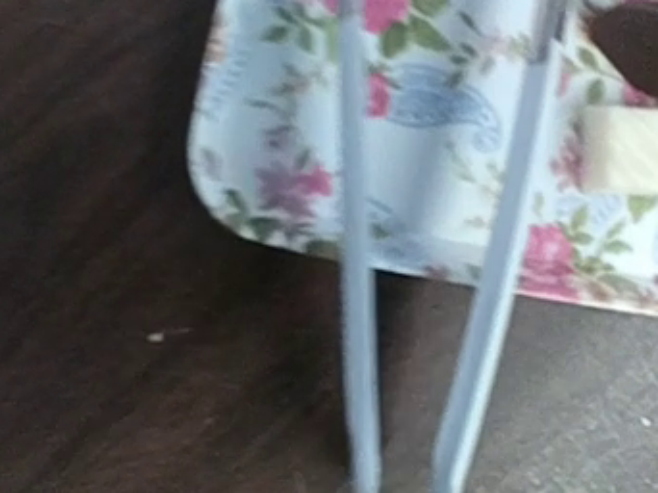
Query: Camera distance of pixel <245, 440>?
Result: 0.18 m
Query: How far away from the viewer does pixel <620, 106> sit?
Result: 0.18 m
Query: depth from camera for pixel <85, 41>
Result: 0.17 m
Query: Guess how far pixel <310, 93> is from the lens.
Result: 0.17 m
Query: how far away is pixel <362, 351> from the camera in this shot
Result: 0.15 m
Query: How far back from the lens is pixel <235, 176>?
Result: 0.17 m
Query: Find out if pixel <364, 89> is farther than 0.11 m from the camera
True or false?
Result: true
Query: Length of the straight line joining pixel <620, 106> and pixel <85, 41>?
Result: 0.16 m
